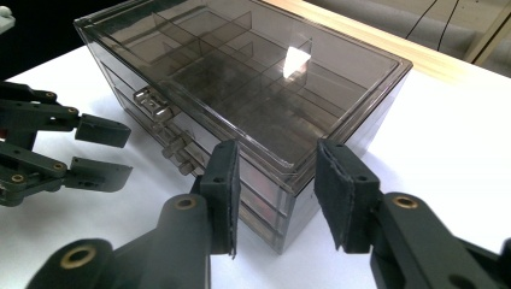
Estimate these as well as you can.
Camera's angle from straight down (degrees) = 37°
